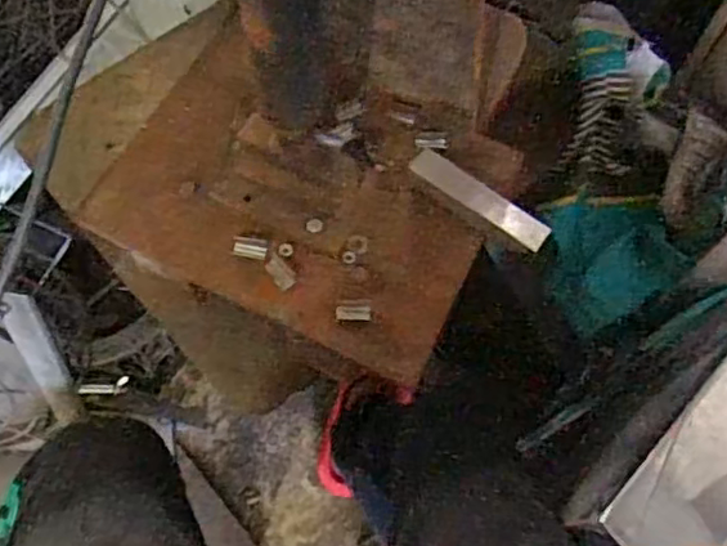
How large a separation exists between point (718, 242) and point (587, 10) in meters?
0.29

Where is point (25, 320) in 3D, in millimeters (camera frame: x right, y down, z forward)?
(-258, 35, 573)

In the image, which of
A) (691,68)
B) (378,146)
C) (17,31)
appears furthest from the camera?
(17,31)

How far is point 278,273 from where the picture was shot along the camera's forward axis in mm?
589

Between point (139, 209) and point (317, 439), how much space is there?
61.2 centimetres

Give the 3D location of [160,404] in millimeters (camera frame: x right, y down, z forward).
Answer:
(-307, 198, 1149)

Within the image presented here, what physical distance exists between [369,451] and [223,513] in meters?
0.39

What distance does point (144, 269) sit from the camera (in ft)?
2.05

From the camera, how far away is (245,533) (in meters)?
1.09

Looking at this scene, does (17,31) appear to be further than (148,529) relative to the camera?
Yes

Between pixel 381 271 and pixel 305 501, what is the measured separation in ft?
2.06

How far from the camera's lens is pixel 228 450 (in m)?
1.15

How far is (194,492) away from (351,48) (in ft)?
2.34

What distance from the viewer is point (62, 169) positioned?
0.72m

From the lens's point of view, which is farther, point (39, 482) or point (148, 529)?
point (39, 482)

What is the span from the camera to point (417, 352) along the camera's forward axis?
57.6 centimetres

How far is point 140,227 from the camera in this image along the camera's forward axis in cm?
61.8

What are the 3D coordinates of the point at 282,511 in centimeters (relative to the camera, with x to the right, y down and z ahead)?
(-11.7, 34.1, 110.9)

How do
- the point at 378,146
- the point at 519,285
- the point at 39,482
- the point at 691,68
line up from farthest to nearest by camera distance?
1. the point at 691,68
2. the point at 519,285
3. the point at 378,146
4. the point at 39,482

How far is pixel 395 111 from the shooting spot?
65.7 cm

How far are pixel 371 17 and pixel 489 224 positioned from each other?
188 millimetres

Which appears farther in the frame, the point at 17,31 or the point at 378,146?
the point at 17,31

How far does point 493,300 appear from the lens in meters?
0.76
